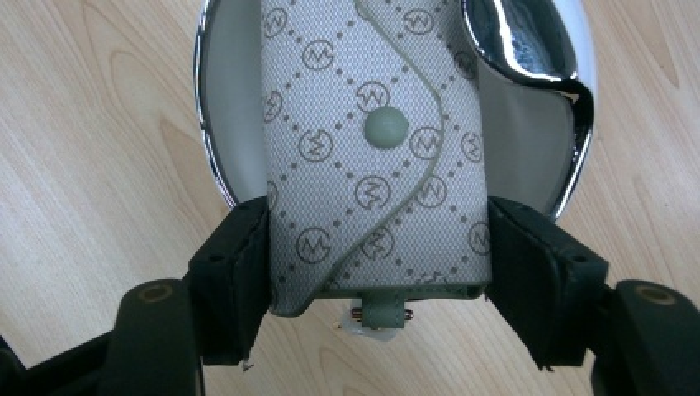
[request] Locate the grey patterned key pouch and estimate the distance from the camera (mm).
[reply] (372, 155), 84 millimetres
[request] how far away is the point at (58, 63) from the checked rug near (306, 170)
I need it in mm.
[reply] No checked rug in view
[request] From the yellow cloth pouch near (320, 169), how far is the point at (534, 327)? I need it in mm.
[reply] Not in the image
